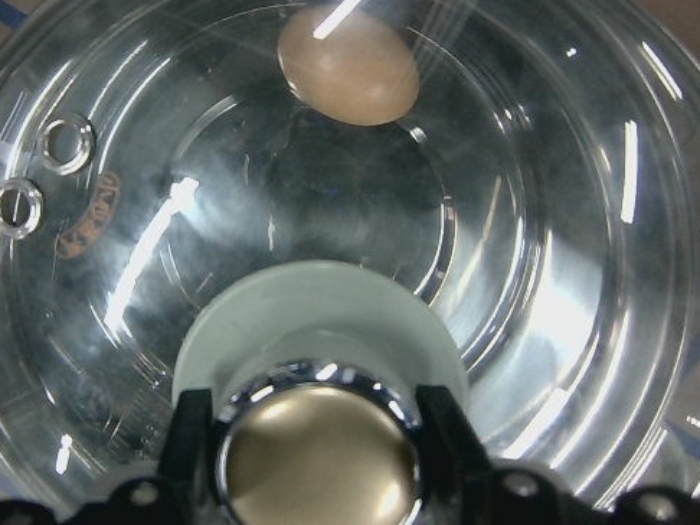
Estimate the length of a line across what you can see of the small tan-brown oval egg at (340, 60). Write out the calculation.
True size ≈ 5.0 cm
Edges: (282, 32), (415, 98)
Apparent size = √((415 - 282)² + (98 - 32)²) = 148 px
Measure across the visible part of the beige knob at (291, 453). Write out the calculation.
True size ≈ 3.8 cm
Edges: (219, 453), (415, 453)
Apparent size = 415 - 219 = 196 px
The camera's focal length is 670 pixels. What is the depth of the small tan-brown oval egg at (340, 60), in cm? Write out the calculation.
Depth = focal length × true size / apparent size = 670 × 5.0 / 148 = 22.6 cm
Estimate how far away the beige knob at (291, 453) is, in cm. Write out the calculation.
Depth = focal length × true size / apparent size = 670 × 3.8 / 196 = 13.0 cm
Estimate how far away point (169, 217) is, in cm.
22.4
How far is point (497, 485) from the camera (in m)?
0.111
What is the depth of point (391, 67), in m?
0.217
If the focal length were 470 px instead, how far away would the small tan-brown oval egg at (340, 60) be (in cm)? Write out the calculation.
Depth = focal length × true size / apparent size = 470 × 5.0 / 148 = 15.9 cm
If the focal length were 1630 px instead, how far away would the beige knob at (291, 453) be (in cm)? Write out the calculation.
Depth = focal length × true size / apparent size = 1630 × 3.8 / 196 = 31.6 cm
